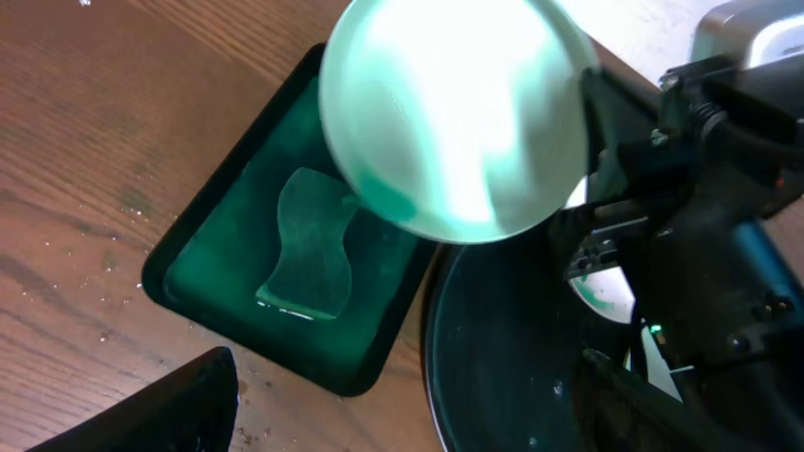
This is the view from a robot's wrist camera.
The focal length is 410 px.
<question>How far forward must the end effector still travel before its fingertips draw even with the green tray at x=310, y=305?
Options: 20.8 centimetres | 45.2 centimetres</question>
<answer>20.8 centimetres</answer>
<question>right shift needed to reach the green tray?
Options: Yes | No</question>
<answer>No</answer>
